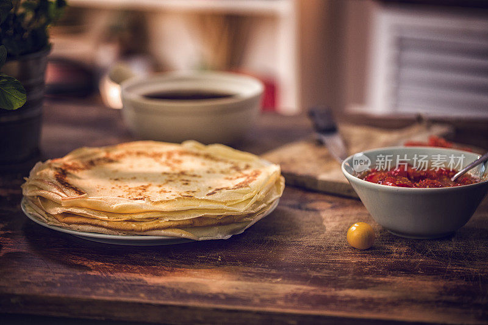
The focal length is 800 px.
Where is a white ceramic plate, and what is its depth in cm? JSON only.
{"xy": [121, 238], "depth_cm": 66.5}
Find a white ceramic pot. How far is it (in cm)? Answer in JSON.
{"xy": [192, 111], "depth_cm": 90.1}
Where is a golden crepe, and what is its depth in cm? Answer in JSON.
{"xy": [154, 190], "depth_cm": 72.1}
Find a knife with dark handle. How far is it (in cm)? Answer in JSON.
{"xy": [328, 132], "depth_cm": 92.4}
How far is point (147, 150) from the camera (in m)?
0.835
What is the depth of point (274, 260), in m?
0.671
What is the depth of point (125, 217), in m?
0.668
